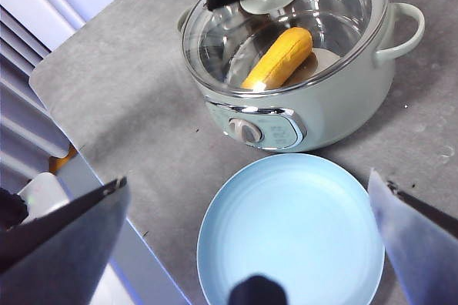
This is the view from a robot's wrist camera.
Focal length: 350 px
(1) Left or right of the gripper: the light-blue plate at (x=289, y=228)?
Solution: right
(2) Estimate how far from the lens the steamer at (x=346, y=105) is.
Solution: roughly 0.37 m
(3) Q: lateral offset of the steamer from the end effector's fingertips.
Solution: 0.10 m to the right
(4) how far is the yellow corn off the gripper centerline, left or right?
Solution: 0.03 m to the right
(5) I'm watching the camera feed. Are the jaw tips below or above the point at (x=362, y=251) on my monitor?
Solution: above
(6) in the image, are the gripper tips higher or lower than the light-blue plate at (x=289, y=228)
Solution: higher
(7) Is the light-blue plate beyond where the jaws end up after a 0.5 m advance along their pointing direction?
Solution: no
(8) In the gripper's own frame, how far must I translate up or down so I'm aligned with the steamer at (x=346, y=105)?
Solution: 0.05 m down
